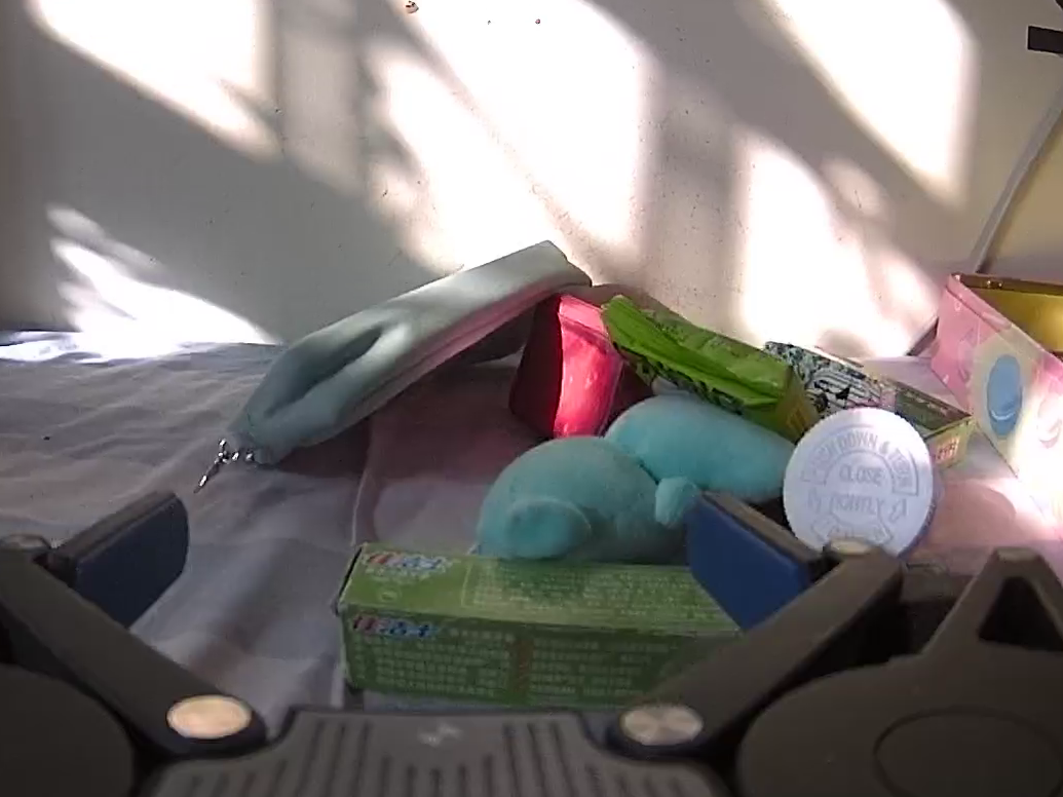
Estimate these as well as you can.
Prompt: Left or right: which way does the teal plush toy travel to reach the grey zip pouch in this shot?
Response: left

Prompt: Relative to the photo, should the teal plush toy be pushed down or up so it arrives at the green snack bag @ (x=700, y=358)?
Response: up

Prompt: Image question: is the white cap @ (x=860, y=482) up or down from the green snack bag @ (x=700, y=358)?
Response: down

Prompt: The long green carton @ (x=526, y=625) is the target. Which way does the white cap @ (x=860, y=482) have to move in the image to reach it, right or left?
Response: left

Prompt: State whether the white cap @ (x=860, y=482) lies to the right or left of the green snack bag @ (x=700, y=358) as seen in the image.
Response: right

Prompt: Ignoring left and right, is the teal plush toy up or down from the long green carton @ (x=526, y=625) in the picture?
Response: up

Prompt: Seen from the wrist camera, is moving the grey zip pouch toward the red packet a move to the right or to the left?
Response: right

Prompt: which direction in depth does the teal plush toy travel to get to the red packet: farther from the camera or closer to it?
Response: farther

